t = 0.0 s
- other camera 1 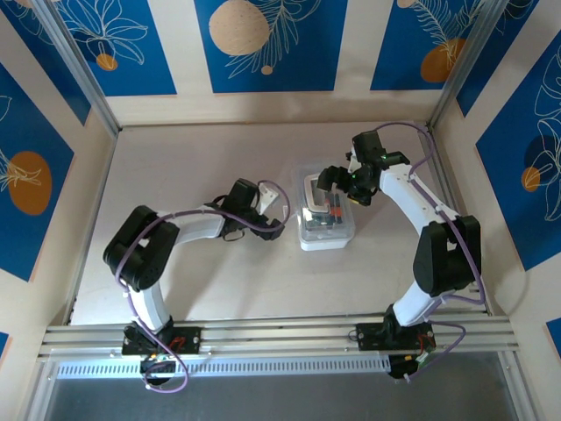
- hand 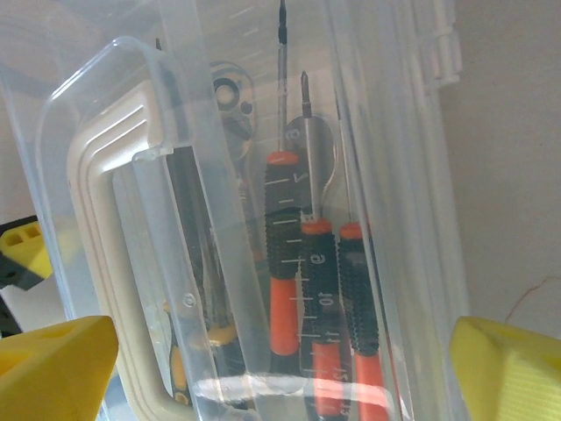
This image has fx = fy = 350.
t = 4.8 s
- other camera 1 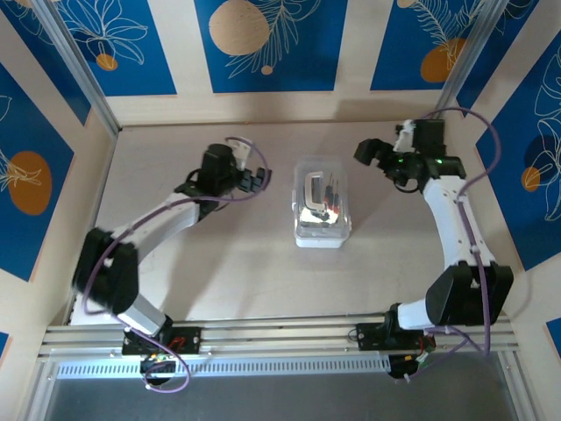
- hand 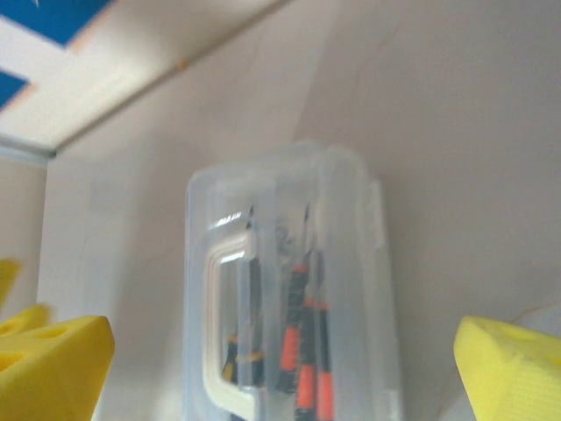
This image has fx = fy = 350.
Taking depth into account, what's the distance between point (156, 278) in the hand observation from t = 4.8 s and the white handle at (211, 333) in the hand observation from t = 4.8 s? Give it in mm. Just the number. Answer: 273
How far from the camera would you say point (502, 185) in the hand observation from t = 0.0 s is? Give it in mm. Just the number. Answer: 169
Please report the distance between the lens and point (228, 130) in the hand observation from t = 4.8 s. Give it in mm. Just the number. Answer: 466
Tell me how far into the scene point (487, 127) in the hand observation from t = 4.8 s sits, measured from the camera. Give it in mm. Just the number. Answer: 283
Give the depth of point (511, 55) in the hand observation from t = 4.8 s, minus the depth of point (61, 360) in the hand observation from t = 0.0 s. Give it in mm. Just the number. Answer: 208
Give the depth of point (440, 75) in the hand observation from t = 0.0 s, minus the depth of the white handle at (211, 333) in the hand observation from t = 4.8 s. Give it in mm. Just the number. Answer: -98
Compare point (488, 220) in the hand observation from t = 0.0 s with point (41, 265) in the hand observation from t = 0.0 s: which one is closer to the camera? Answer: point (488, 220) in the hand observation from t = 0.0 s
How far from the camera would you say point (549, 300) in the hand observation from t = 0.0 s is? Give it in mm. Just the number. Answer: 170
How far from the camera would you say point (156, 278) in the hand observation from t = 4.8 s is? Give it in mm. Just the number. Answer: 510
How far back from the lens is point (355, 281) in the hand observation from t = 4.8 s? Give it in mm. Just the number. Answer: 243
